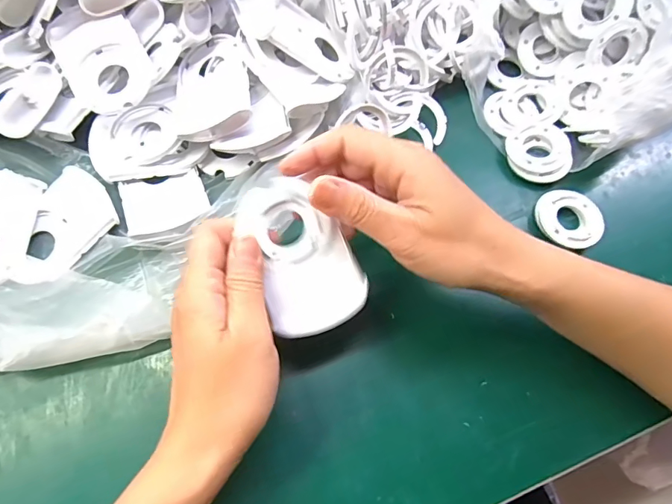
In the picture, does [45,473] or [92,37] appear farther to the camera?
[92,37]

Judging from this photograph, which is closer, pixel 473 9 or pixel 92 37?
pixel 92 37

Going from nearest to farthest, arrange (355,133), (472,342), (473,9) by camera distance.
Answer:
(355,133), (472,342), (473,9)

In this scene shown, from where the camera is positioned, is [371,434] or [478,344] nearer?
[371,434]

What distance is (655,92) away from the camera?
335 millimetres

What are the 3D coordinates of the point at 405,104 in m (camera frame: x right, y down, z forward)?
(0.054, -0.117, 0.363)

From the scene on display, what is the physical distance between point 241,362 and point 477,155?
26.2 centimetres

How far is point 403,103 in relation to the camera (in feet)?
1.193

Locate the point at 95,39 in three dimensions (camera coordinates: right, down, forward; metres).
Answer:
(-0.173, -0.153, 0.310)

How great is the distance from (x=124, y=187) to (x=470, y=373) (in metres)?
0.274

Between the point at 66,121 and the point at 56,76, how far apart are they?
0.109 feet

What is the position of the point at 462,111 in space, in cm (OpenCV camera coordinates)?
(10.0, -11.3, 37.2)

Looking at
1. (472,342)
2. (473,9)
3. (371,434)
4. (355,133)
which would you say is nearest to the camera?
(355,133)

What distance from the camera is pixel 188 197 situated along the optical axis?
0.320 meters

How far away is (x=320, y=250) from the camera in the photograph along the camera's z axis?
0.823 feet

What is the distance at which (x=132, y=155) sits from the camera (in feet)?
1.037

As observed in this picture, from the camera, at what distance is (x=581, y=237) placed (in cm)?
33.5

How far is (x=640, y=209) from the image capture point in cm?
36.2

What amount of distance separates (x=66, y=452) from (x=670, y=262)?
0.425 meters

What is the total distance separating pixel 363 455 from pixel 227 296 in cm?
13.0

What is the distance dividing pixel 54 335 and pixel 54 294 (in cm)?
2.9

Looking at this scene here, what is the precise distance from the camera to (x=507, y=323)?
12.24 inches

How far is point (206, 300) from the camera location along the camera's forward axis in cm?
21.6
